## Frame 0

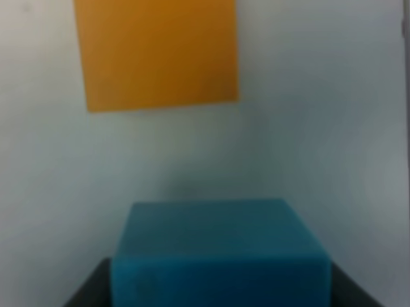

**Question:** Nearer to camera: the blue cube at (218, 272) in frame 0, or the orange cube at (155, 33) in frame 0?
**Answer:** the blue cube

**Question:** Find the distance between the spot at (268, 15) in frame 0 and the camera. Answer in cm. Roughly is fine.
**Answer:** approx. 18 cm

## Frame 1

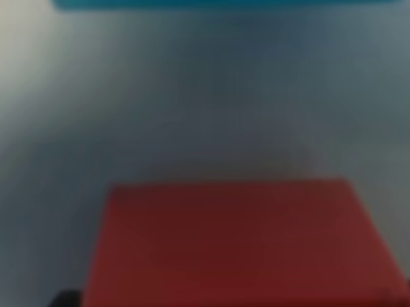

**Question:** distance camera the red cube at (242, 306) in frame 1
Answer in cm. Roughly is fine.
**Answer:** approx. 11 cm

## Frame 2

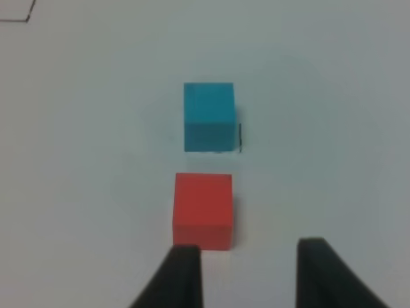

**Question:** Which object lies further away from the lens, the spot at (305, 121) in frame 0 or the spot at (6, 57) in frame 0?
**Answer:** the spot at (305, 121) in frame 0

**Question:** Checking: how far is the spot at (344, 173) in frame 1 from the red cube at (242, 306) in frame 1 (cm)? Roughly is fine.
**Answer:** approx. 5 cm

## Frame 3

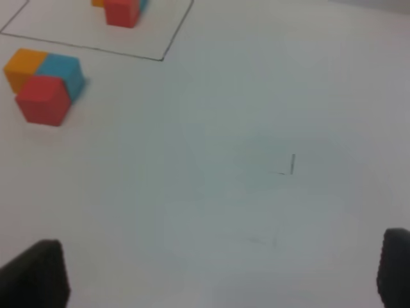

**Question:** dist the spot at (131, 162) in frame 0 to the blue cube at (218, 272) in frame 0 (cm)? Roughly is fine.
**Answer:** approx. 9 cm

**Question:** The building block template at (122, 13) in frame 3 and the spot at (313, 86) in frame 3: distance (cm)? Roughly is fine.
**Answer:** approx. 30 cm

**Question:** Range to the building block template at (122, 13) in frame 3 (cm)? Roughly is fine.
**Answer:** approx. 58 cm

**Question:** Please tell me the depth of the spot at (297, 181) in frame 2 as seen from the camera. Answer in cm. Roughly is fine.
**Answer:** approx. 43 cm

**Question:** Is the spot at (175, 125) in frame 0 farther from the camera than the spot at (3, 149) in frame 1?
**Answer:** yes

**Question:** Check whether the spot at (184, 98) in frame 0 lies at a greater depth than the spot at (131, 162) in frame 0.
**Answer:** no

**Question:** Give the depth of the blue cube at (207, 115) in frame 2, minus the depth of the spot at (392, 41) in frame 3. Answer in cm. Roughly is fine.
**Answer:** -19 cm

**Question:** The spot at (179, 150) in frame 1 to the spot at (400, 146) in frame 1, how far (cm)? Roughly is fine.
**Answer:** approx. 4 cm

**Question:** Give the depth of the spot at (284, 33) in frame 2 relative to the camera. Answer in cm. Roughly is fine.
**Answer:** approx. 53 cm

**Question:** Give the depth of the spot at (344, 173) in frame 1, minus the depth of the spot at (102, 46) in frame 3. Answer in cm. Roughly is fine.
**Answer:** -42 cm

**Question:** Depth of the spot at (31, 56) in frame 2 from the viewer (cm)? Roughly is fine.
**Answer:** approx. 50 cm

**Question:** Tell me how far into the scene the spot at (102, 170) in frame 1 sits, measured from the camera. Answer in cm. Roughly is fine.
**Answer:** approx. 15 cm

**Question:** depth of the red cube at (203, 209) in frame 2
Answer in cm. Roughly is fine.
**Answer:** approx. 37 cm

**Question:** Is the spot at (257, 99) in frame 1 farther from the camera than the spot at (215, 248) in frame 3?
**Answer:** no

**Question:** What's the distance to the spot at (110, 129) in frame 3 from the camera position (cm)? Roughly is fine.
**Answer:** approx. 48 cm

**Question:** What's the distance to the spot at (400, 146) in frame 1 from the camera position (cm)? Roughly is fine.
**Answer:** approx. 15 cm

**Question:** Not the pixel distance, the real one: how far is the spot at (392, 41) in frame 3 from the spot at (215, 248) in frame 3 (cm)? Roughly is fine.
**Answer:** approx. 44 cm

